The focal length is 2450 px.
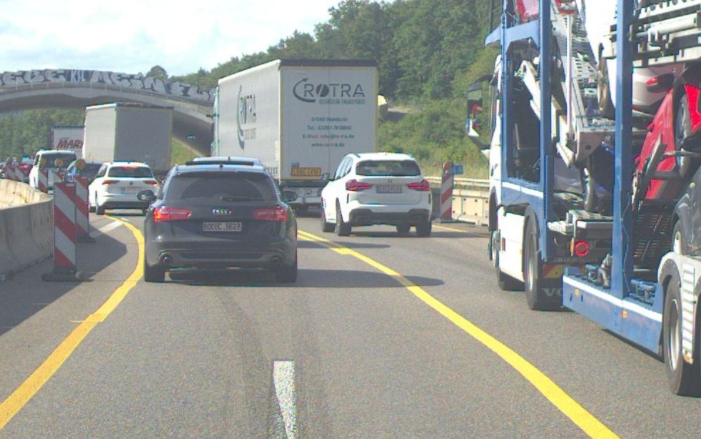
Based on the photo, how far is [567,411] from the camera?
14.8 meters

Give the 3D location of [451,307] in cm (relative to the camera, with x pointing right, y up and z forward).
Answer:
(102, -89, 2470)

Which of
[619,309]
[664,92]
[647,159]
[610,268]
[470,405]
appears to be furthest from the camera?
[610,268]

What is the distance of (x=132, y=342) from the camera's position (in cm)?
1984

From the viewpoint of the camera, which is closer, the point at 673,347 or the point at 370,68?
the point at 673,347

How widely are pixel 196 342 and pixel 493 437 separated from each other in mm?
6802

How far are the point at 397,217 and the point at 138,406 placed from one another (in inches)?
1317

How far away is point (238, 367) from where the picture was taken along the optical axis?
1758 cm

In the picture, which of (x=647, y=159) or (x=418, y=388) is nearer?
(x=418, y=388)

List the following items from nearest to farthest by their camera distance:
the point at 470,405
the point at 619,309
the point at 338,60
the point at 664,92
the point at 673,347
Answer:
the point at 470,405
the point at 673,347
the point at 619,309
the point at 664,92
the point at 338,60

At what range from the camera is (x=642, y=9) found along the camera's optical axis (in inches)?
862

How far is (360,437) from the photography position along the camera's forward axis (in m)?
13.4

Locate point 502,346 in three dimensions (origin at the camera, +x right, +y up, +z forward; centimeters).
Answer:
(123, -101, 1976)

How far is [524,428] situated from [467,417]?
0.64 metres

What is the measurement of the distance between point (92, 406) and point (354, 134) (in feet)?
156

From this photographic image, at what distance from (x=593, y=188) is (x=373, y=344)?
5057 millimetres

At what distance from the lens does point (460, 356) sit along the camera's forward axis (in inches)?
734

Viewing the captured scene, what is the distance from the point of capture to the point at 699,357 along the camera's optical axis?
1570 centimetres

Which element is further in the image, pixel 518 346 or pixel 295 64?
pixel 295 64

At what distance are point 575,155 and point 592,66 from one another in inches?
45.0

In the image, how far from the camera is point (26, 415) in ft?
46.9

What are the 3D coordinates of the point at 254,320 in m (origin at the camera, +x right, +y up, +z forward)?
(-0.88, -0.91, 22.36)

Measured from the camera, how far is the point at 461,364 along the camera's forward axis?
59.0 ft
